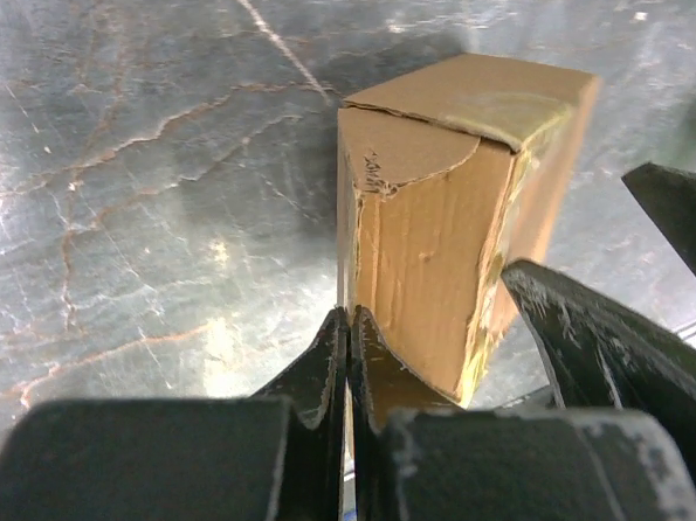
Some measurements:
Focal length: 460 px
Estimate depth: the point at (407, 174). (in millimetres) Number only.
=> 117
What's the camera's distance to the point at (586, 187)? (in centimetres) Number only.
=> 33.2
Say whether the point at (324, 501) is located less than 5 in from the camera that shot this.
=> Yep
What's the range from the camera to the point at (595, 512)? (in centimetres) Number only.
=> 2.9
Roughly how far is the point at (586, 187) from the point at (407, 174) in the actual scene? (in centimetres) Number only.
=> 27.1
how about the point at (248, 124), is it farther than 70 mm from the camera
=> Yep
